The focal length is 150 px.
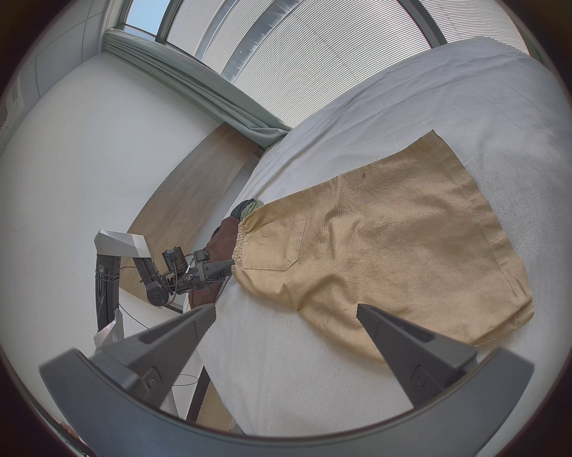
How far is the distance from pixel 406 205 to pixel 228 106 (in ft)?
4.543

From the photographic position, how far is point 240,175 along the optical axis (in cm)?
119.5

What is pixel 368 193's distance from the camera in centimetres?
21.5

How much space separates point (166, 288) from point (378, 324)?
17.78 inches

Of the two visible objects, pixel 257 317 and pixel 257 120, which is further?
pixel 257 120

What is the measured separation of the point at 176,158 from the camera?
917 millimetres

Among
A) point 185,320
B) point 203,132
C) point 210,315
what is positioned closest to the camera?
point 185,320

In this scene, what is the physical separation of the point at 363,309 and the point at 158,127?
4.972 ft

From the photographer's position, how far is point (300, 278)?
20.9 centimetres

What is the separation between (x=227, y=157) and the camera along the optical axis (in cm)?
113.7

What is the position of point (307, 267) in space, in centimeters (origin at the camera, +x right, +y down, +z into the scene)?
(3.3, 5.4, 21.8)

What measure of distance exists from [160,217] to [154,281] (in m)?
0.675

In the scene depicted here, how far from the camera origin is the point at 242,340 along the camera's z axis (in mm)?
261

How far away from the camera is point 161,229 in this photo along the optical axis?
0.779m

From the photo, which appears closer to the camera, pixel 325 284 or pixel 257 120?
pixel 325 284

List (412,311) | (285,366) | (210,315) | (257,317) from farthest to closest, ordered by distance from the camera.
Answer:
(257,317) > (285,366) > (412,311) > (210,315)

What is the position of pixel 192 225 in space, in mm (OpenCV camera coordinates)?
(-591, -23, 899)

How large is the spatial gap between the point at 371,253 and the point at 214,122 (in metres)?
1.553

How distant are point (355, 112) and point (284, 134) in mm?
817

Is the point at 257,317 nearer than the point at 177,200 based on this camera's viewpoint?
Yes

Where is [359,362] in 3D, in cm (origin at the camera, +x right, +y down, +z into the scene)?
(7.7, 13.7, 11.8)

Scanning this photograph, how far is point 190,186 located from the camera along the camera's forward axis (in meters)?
0.931

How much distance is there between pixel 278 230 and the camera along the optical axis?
34.3 centimetres
